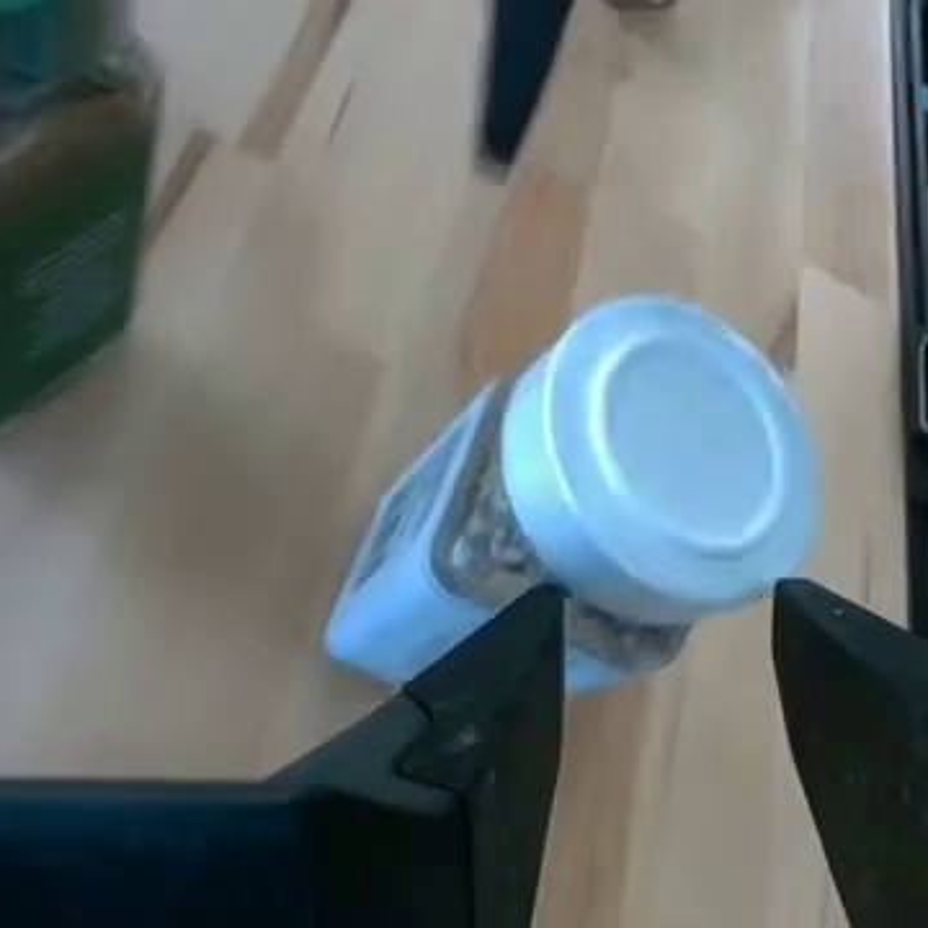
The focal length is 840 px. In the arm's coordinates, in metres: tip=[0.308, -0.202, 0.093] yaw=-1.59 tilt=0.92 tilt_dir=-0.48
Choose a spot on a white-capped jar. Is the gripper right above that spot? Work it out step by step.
White-capped jar: pixel (614, 480)
Spot straight below the gripper: (660, 616)
Error right in the image ≈ -0.013 m
Error up in the image ≈ 0.012 m
Image right, in the arm's axes = (cos(yaw), sin(yaw)) = (cos(-1.59), sin(-1.59)) = (-0.019, -1.000)
Image up, in the arm's axes = (-sin(yaw), cos(yaw)) = (1.000, -0.019)
Move = error right · image right + error up · image up = -0.013 · (-0.019, -1.000) + 0.012 · (1.000, -0.019) = (0.012, 0.013) m
New position = tip + move = (0.308, -0.202) + (0.012, 0.013) = (0.320, -0.189) m
Length of the move = √(0.012² + 0.013²) = 0.018 m
Lined up (within 0.02 m)? 0.018 < 0.02, so yes
